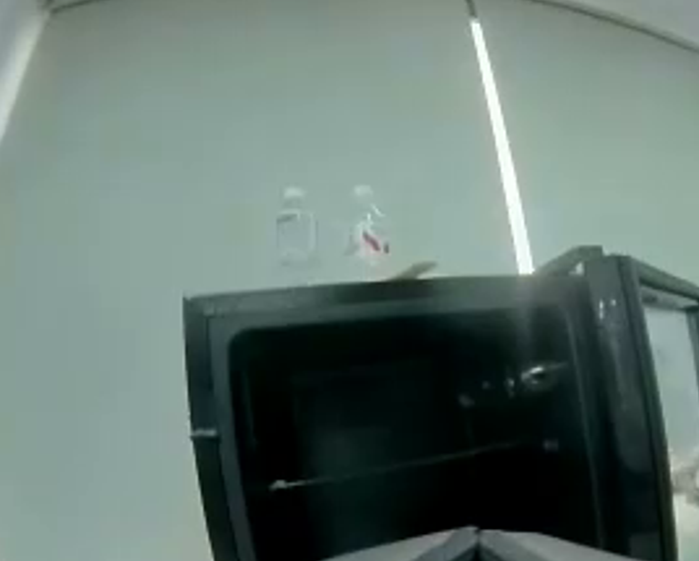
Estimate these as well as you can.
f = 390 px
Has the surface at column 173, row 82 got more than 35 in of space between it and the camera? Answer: yes
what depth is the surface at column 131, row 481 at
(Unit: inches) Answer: 39.7 in
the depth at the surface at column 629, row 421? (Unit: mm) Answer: 282 mm
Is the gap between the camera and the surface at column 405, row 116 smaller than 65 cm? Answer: no
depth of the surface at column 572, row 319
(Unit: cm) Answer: 34.8 cm
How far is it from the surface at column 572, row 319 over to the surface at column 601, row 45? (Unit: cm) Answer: 187.8 cm
